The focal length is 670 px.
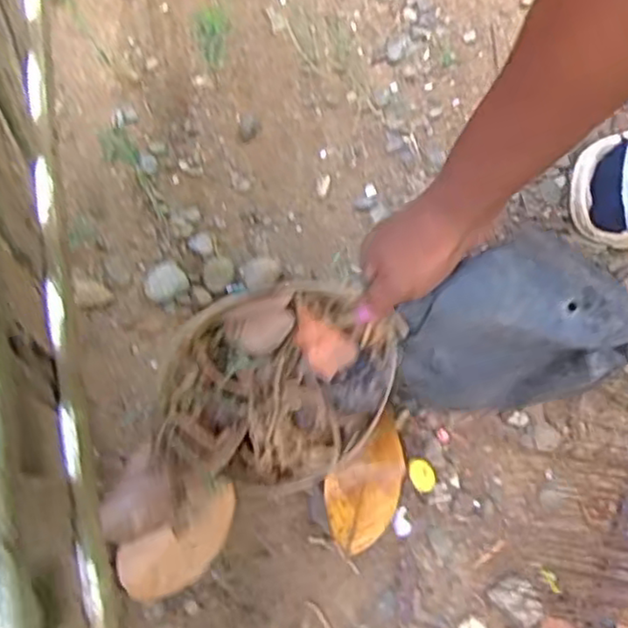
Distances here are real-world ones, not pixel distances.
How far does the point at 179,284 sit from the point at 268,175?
13.4 centimetres

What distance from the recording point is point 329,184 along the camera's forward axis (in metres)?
0.623

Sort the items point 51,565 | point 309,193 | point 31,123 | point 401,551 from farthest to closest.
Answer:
1. point 309,193
2. point 401,551
3. point 31,123
4. point 51,565

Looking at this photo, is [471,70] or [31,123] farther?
[471,70]

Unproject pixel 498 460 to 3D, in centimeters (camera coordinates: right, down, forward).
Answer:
(16.2, 12.9, 58.8)

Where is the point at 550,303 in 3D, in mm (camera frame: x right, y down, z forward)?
(147, -7, 413)

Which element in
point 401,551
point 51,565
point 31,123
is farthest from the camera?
point 401,551

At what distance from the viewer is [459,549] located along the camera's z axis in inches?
22.50

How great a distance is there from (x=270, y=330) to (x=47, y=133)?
0.631ft

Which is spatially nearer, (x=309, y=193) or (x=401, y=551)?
(x=401, y=551)

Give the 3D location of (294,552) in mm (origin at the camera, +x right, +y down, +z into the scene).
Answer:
(-17, 206, 577)

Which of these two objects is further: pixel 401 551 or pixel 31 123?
pixel 401 551

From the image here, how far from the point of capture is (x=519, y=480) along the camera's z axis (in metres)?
0.584

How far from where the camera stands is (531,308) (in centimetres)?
41.5

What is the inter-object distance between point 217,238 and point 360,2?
0.276m

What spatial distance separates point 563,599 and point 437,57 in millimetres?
508

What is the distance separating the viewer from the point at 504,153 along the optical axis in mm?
341

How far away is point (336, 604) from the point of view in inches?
22.31

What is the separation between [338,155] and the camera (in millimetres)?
633

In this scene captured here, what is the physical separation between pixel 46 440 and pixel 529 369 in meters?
0.328

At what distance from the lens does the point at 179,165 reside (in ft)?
2.036

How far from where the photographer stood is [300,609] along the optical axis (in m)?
0.564

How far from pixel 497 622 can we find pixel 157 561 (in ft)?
0.942
